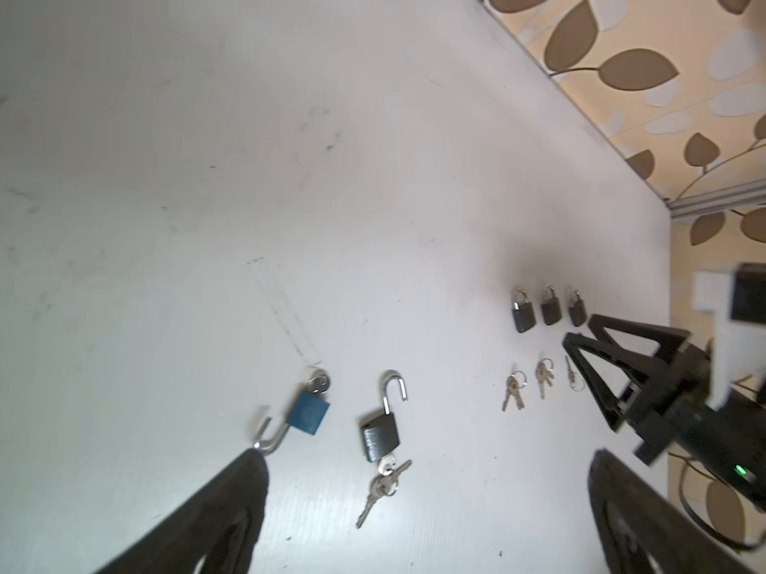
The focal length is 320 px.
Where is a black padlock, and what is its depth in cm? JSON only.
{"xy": [550, 302], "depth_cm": 44.4}
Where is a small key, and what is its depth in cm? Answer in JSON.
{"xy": [512, 379], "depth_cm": 39.7}
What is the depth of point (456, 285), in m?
0.36
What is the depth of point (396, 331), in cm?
30.8
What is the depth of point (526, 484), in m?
0.40
